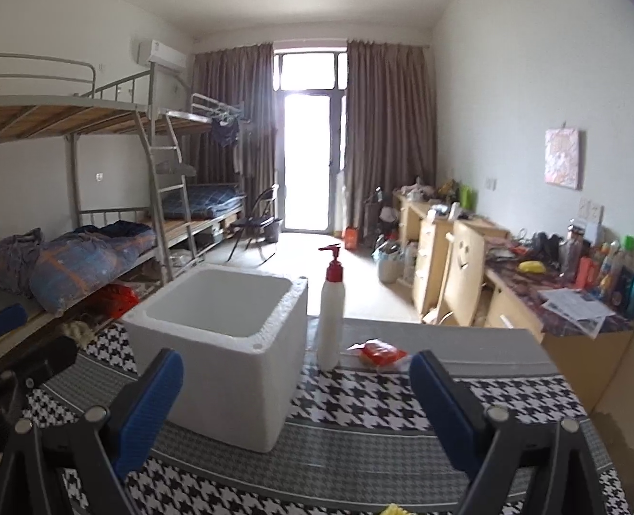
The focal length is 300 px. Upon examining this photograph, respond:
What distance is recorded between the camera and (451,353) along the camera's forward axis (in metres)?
0.497

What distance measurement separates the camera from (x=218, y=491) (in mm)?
232

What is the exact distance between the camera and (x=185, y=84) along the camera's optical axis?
11.173ft

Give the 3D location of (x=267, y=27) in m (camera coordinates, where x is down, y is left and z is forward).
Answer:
(-3.271, 0.624, 3.178)

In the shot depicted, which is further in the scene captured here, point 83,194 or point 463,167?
point 463,167

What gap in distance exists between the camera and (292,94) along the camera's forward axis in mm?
3605

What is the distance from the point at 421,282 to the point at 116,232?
88.19 inches

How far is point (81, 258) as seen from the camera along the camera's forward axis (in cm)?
111.3

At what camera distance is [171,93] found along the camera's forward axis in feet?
10.522

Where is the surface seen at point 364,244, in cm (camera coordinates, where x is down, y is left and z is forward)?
(-16.6, -58.6, 358.1)

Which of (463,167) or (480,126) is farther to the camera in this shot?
(463,167)

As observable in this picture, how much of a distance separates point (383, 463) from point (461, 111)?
3.151m

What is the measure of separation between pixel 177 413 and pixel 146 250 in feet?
6.165

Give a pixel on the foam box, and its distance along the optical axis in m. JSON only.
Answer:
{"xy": [223, 357], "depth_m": 0.244}

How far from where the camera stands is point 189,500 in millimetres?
212

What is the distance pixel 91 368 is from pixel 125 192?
9.972 ft

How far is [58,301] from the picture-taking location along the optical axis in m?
0.953

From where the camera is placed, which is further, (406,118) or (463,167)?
(406,118)
